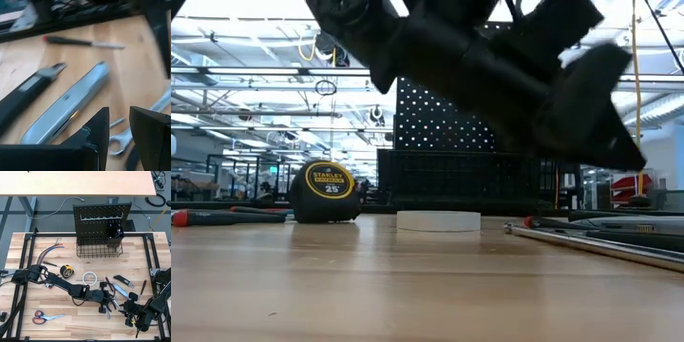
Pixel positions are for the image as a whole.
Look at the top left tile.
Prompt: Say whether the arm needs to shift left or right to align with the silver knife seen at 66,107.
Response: left

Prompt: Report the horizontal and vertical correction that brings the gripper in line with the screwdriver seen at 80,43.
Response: left: 2.4 inches / up: 1.3 inches

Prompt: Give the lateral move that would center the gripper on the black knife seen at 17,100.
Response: left: 5.0 inches

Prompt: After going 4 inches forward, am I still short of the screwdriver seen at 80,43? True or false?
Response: true

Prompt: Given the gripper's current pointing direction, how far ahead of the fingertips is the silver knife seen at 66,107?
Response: 2.6 inches

